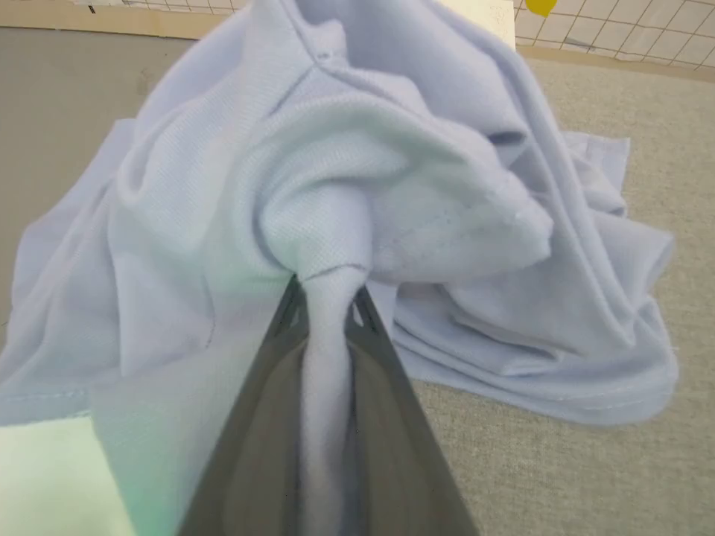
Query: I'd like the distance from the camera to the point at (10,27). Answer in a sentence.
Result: The point at (10,27) appears at a camera distance of 813 mm.
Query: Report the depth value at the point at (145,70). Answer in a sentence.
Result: The scene depth at the point at (145,70) is 739 mm.
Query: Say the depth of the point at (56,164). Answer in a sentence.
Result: The z-distance from the camera to the point at (56,164) is 641 mm.
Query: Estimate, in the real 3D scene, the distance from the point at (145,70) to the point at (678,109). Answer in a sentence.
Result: distance from the point at (145,70) to the point at (678,109) is roughly 912 mm
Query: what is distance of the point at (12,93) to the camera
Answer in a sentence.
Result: The z-distance from the camera to the point at (12,93) is 717 mm.
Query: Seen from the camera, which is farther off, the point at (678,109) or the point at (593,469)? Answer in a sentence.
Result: Depth comparison of the point at (678,109) and the point at (593,469): the farther is the point at (678,109).
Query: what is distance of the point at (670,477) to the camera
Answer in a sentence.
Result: Relative to the camera, the point at (670,477) sits at a depth of 125 mm.
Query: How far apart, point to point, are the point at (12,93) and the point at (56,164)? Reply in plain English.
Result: Straight-line distance, the point at (12,93) to the point at (56,164): 294 mm.
